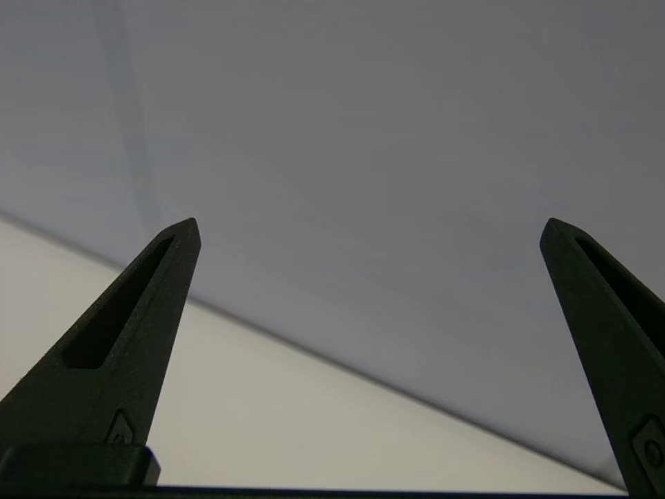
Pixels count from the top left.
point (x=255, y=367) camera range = 385 millimetres.
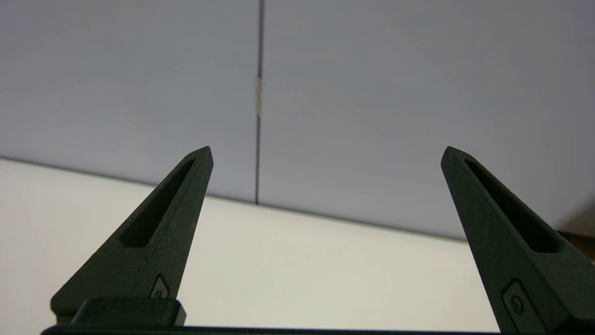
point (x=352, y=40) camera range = 259 millimetres.
